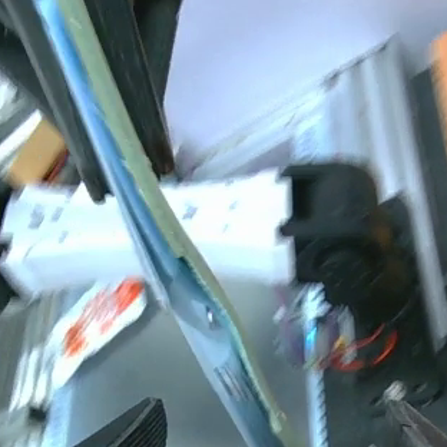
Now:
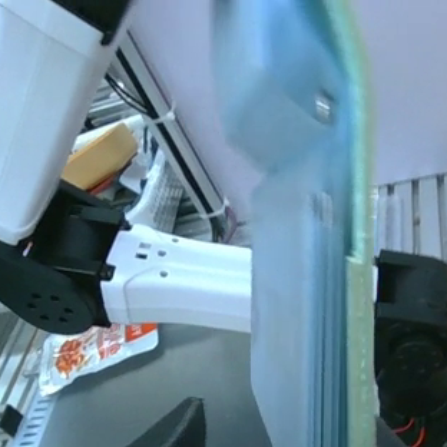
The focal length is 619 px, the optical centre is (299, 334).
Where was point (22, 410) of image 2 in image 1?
[47, 402]
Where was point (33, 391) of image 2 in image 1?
[53, 381]
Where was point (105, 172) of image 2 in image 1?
[58, 151]
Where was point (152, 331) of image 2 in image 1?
[140, 294]
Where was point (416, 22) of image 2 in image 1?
out of view
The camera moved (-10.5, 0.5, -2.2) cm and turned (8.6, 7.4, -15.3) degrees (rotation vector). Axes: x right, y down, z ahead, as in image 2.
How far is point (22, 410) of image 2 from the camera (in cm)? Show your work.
Same point in image 1: (47, 402)
Lens distortion: small
Without the rotation = (47, 402) rotated by (-8.6, -7.4, 15.3) degrees = (-81, 418)
Disparity in x = -81 - 22 = -103 px
Pixels from centre = -81 - 299 = -380 px
Depth = (focal length * move right - pixels from centre * move ahead) / disparity = (619 * (-10.5) - (-380) * (-2.2)) / (-103) = (-6499.5 - 836) / (-103) = -7335.5 / (-103) = 71.2 cm
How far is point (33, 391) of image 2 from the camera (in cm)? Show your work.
Same point in image 1: (53, 381)
Lens distortion: small
Without the rotation = (53, 381) rotated by (-8.6, -7.4, 15.3) degrees = (-66, 397)
Disparity in x = -66 - 33 = -99 px
Pixels from centre = -66 - 299 = -365 px
Depth = (focal length * move right - pixels from centre * move ahead) / disparity = (619 * (-10.5) - (-365) * (-2.2)) / (-99) = (-6499.5 - 803) / (-99) = -7302.5 / (-99) = 73.8 cm
